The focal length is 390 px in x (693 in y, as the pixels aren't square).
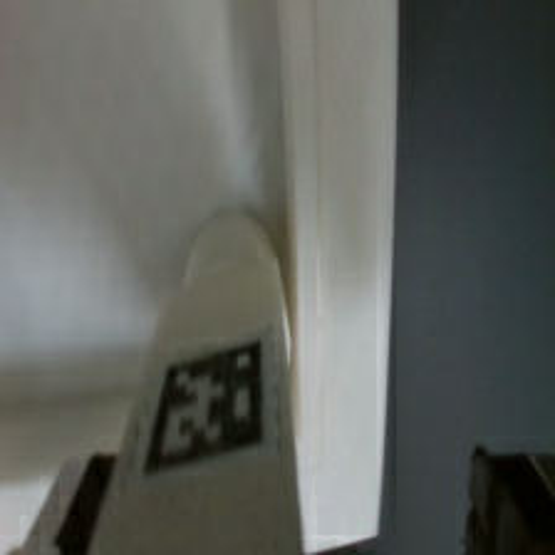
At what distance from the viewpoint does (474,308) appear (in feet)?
0.489

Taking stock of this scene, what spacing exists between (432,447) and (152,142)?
127 mm

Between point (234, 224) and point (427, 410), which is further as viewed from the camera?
point (427, 410)

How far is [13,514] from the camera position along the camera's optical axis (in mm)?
114

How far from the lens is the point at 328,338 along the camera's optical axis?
11.4 centimetres

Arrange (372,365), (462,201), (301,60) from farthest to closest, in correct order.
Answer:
(462,201)
(372,365)
(301,60)

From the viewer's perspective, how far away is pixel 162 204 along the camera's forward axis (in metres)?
0.126

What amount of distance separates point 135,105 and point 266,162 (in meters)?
0.041

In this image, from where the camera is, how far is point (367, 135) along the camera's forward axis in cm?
10.3

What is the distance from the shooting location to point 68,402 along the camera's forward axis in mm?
135

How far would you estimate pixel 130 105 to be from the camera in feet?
0.390

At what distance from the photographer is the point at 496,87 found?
0.131 metres

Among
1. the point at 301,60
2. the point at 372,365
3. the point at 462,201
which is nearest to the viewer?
the point at 301,60

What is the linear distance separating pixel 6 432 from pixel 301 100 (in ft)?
0.364

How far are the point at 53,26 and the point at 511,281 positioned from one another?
0.530ft

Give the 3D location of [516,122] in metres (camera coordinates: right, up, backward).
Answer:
(0.081, 0.029, -0.135)

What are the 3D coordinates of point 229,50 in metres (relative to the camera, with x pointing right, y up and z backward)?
(-0.016, 0.038, -0.118)

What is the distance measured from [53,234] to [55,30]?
0.116ft

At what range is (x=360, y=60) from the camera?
0.323ft

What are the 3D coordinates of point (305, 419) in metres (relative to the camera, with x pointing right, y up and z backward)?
(0.007, -0.025, -0.119)

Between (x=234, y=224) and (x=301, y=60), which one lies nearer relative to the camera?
(x=301, y=60)

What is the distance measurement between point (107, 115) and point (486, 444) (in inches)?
6.31

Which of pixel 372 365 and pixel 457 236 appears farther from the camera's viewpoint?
pixel 457 236
